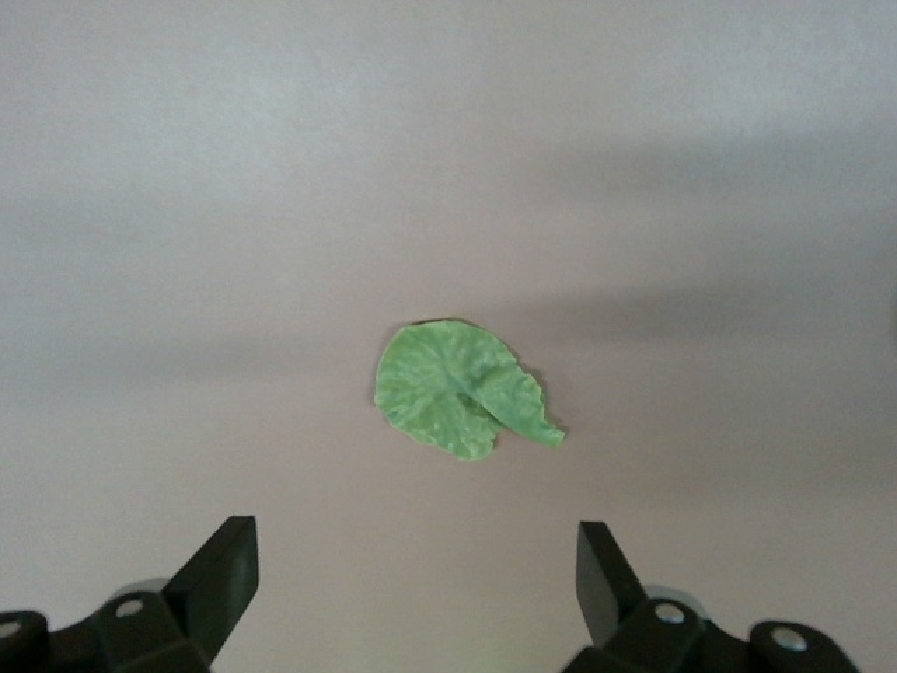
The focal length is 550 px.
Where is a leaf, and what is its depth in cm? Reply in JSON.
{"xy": [453, 384], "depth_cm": 39.4}
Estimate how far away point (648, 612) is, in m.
0.106
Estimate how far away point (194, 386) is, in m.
0.410
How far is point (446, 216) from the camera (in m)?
0.358
